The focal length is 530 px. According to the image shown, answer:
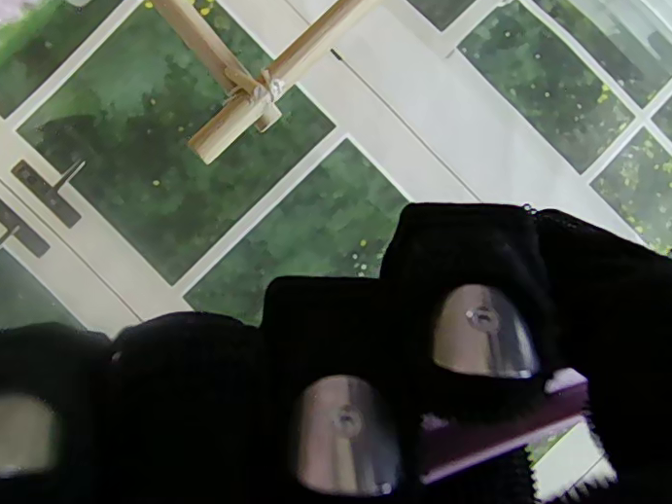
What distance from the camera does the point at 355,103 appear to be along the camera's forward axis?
1.626 feet

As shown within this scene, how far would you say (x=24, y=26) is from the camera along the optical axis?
459 mm

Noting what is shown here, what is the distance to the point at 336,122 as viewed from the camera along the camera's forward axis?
1.616ft

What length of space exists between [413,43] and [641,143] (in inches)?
9.61

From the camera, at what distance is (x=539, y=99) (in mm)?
516

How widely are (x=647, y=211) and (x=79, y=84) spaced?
0.549 meters

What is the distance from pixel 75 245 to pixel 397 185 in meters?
0.304

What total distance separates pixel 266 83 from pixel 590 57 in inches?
15.90

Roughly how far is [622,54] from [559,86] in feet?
0.246

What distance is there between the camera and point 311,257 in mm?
499

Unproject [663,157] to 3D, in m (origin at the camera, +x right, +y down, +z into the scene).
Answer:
(0.321, -0.093, 0.525)

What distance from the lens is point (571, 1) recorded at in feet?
1.711

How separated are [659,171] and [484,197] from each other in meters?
0.177

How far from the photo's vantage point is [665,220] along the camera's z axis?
0.524 meters

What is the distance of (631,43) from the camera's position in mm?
527

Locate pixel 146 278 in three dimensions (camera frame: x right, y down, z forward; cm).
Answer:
(-17.7, 2.5, 49.2)

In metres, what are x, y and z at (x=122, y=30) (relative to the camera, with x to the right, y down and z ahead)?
(-0.193, -0.200, 0.464)

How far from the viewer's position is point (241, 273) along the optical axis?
1.630 feet
